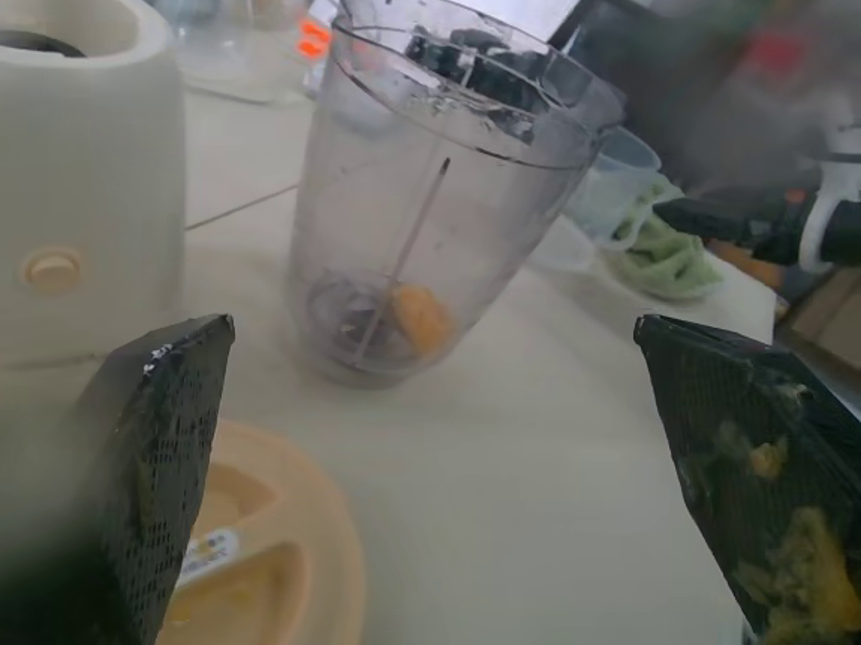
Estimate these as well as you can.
Prompt: Please estimate how far the blender jar at (446,159) lies from the green cloth at (667,264). In cm, please.
Response: Best guess: 36 centimeters.

Prompt: How wide is the blender jar at (446,159), for grasping purposes (cm)?
Response: roughly 11 centimeters

Prompt: length the blender jar at (446,159) please
In cm, please.
Response: It comes to about 19 centimeters.

